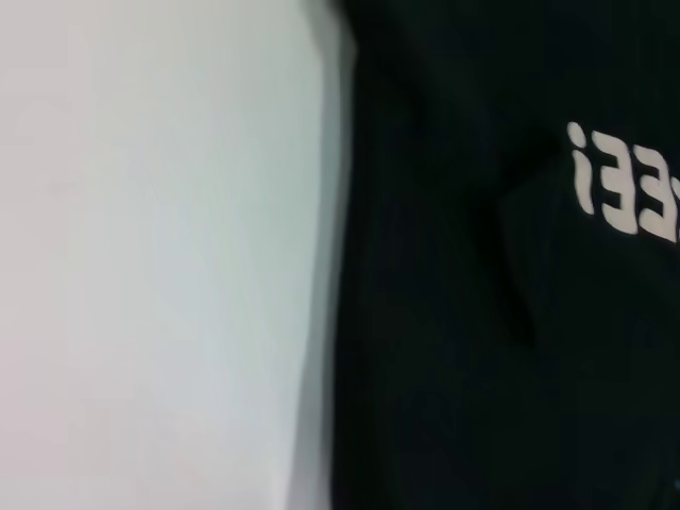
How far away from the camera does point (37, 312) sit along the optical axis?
0.168 m

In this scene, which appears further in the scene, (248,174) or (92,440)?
(248,174)

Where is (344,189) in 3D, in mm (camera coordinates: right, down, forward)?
(5, -25, 238)

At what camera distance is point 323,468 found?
8.43 inches

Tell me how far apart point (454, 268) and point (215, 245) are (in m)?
0.099

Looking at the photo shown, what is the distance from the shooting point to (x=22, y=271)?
16.8 centimetres

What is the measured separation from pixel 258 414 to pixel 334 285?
0.053 metres

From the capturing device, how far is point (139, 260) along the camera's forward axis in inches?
7.36

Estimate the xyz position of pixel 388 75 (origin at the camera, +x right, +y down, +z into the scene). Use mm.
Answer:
(22, -71, 252)

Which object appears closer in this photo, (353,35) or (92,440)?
(92,440)

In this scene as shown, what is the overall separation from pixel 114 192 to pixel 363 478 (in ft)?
0.403

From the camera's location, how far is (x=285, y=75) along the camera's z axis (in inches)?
9.03

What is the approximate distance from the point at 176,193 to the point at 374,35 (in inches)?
4.15

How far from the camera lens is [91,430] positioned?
0.172 m

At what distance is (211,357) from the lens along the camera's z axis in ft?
0.642

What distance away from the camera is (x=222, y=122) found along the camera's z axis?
8.31 inches

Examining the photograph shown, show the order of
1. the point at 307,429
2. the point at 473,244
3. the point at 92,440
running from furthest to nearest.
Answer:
the point at 473,244 → the point at 307,429 → the point at 92,440

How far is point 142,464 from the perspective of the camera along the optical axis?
0.586 feet

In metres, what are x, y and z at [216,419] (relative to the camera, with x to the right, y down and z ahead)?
(-0.035, 0.048, 0.193)

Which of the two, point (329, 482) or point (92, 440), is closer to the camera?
point (92, 440)

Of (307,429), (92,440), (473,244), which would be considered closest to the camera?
(92,440)

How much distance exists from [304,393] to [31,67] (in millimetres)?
126

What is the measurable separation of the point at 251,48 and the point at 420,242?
93 millimetres
